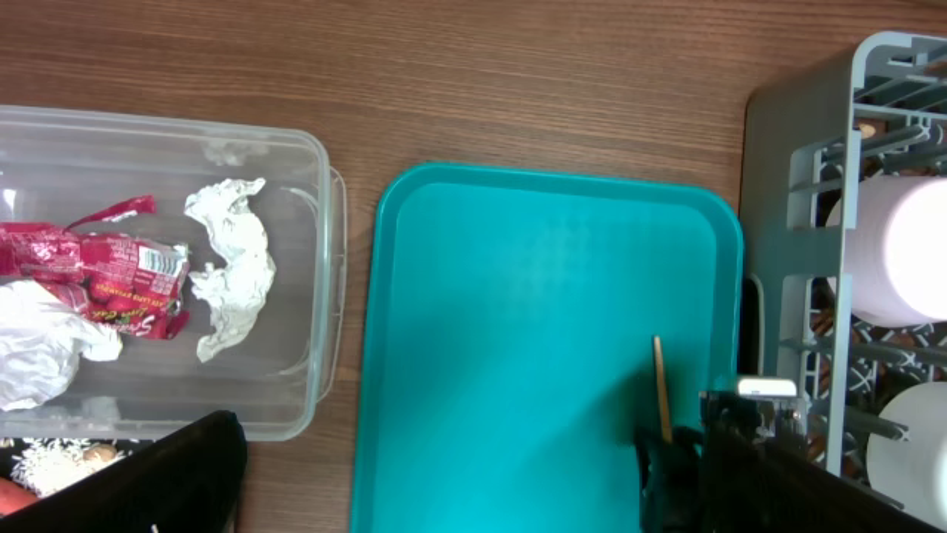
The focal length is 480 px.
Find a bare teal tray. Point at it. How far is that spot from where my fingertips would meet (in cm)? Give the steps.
Where the fingertips would meet: at (471, 438), depth: about 9.5 cm
Bare teal tray: at (540, 267), depth: about 40.0 cm
Forward = object depth - fingertip depth = 40.0 - 9.5 = 30.5 cm
Right of the fingertips: about 5.5 cm
Down from the fingertips: about -3.5 cm
Straight-line distance = sqrt(forward^2 + right^2 + down^2) = sqrt(30.5^2 + 5.5^2 + (-3.5)^2) = 31.2 cm
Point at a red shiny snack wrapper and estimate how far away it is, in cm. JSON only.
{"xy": [113, 274], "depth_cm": 34.7}
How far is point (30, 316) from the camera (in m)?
0.33
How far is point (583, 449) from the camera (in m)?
0.40
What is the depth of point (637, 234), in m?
0.41
